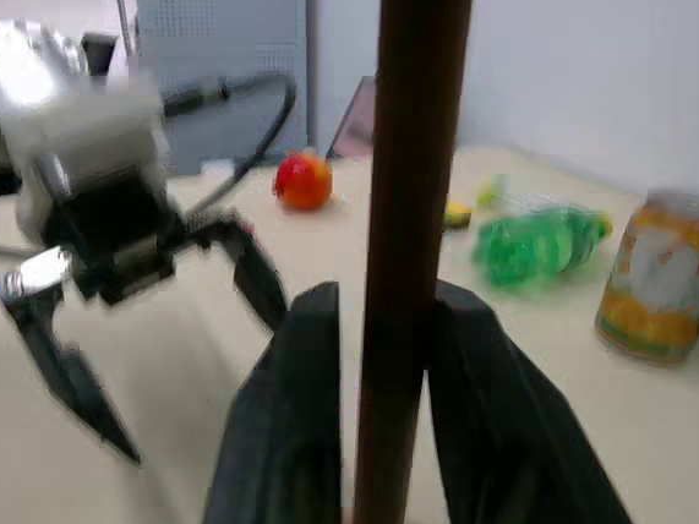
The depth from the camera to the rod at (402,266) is 7.8 cm.
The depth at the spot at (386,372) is 8.7 cm.
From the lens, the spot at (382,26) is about 6.8 cm away.
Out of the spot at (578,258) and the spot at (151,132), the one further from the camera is the spot at (578,258).
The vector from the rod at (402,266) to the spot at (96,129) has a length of 12.9 cm.
